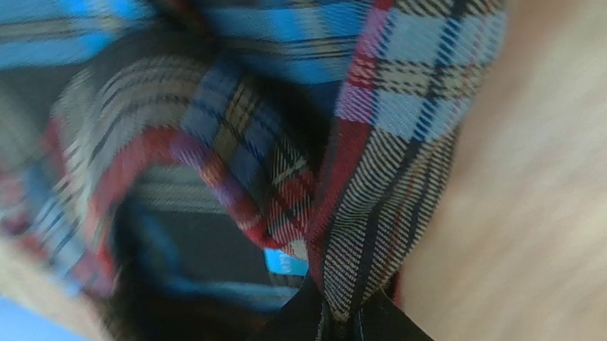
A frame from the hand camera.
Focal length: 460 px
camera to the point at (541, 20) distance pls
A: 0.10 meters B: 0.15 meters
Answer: A
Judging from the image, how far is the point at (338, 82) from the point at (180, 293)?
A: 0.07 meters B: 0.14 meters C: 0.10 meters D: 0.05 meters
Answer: B
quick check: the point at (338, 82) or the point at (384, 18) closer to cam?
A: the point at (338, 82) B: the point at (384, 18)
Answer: B
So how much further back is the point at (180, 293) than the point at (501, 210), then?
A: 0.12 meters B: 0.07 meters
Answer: B
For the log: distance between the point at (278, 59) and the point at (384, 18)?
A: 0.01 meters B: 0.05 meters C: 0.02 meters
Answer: B
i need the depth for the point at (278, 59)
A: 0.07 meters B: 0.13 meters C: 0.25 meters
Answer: B
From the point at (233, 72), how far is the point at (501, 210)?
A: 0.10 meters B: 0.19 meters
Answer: A
